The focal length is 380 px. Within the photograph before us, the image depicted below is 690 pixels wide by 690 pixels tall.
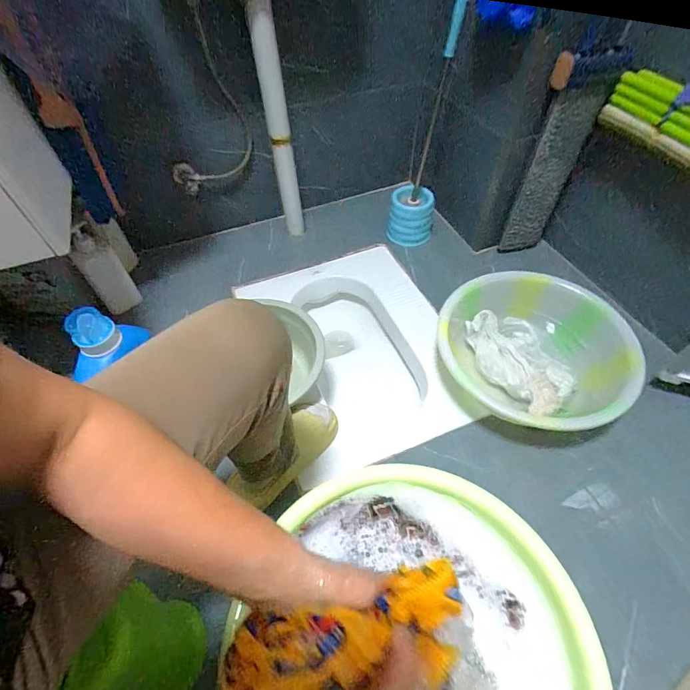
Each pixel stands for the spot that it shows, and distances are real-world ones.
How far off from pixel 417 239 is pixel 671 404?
0.68m

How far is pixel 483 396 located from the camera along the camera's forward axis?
684 millimetres

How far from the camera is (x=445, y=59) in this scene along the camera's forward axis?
66.7 centimetres

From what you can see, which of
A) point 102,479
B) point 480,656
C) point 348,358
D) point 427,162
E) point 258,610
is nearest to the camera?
point 102,479

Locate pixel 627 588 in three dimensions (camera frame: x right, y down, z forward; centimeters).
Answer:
(44.1, 38.1, 59.7)

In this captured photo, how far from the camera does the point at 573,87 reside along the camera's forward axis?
0.71m

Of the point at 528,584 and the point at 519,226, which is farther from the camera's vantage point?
the point at 519,226

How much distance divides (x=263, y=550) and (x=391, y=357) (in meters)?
0.80

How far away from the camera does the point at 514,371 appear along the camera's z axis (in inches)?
30.13

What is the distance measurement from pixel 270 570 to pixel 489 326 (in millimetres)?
709

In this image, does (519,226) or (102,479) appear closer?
(102,479)

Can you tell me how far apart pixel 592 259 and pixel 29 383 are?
3.963 feet

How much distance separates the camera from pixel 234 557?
0.28 meters

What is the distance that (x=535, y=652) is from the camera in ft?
1.44

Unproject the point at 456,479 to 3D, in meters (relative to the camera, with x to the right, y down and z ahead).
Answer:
(0.153, 0.184, 0.523)

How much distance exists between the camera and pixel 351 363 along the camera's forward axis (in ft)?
3.49

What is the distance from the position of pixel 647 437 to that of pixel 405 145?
2.722 feet

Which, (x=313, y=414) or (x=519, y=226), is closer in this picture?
(x=313, y=414)

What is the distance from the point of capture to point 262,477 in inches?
23.31

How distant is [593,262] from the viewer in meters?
1.04

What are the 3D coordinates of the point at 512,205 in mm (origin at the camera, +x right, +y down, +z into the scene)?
(420, -350, 956)

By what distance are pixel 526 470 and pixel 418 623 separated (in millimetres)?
516

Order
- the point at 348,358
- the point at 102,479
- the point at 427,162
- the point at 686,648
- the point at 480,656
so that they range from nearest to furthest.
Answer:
1. the point at 102,479
2. the point at 480,656
3. the point at 686,648
4. the point at 427,162
5. the point at 348,358
